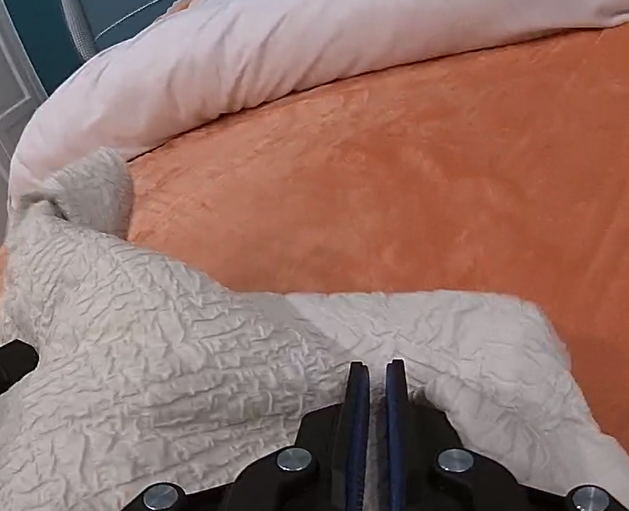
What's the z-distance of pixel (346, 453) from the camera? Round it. 8 centimeters or so.
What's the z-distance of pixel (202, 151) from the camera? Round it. 62 centimeters or so.
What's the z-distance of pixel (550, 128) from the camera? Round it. 32 centimeters or so.
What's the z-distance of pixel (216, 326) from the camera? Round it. 13 centimeters or so.
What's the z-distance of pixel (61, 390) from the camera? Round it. 11 centimeters or so.
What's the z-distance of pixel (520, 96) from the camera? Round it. 39 centimeters or so.
